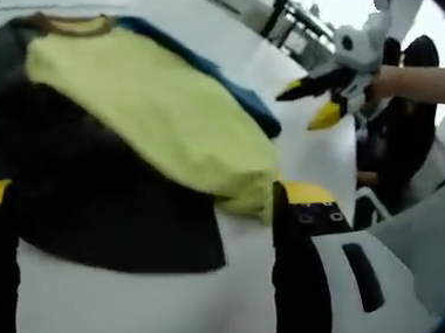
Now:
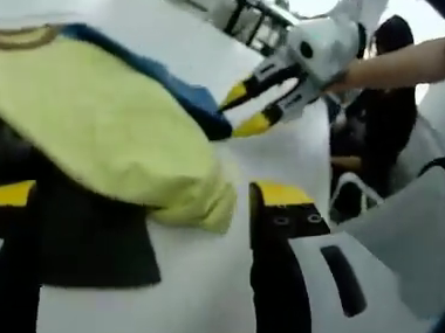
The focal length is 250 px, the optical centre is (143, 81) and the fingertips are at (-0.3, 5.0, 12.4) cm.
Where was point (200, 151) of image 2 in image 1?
[263, 147]
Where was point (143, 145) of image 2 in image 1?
[213, 138]
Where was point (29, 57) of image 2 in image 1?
[93, 46]
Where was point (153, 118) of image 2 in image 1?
[218, 114]
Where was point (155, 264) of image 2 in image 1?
[222, 250]
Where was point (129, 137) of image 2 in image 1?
[198, 130]
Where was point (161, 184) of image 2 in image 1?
[231, 175]
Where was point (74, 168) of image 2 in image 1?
[153, 157]
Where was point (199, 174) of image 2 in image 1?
[265, 168]
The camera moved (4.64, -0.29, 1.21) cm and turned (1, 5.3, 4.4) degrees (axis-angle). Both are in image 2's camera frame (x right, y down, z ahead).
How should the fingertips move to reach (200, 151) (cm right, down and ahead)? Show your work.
In image 1: (263, 147)
Lens distortion: too large to triangulate
Depth: about 20.4 cm
Right of the camera: about 4.9 cm
Down from the camera: about 6.0 cm
From the fingertips = (right, down, depth) - fingertips = (4.9, 6.0, 20.4) - (-0.3, 5.0, 12.4) = (5.2, 1.0, 8.0) cm
Is that point where the fingertips would close? no
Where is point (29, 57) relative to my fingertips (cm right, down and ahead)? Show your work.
In image 1: (93, 46)
Lens distortion: too large to triangulate
Depth: about 30.0 cm
Right of the camera: about -14.7 cm
Down from the camera: about -3.1 cm
From the fingertips = (right, down, depth) - fingertips = (-14.7, -3.1, 30.0) - (-0.3, 5.0, 12.4) = (-14.4, -8.1, 17.6) cm
Is that point where the fingertips would close? no
